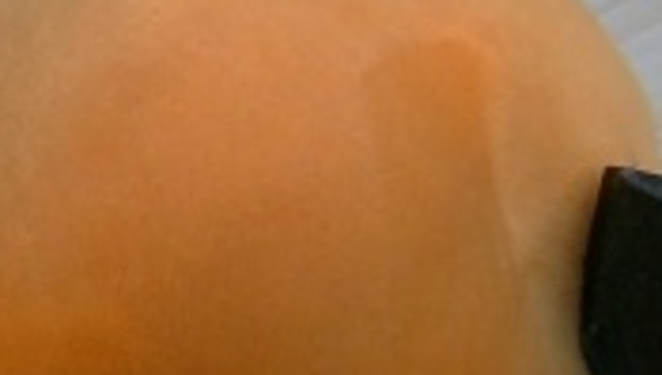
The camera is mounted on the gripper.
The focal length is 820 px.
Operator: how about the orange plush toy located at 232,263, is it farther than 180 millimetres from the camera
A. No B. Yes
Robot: A
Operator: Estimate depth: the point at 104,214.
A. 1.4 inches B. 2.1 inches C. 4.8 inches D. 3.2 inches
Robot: D
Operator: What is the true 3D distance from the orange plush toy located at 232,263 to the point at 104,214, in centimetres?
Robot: 1.4 centimetres.
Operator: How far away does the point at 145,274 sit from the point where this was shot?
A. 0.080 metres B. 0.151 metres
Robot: A
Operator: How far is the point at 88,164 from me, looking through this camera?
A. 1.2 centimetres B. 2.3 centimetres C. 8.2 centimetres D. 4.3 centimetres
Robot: C
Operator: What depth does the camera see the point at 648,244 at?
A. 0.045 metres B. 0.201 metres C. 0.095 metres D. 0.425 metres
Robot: C
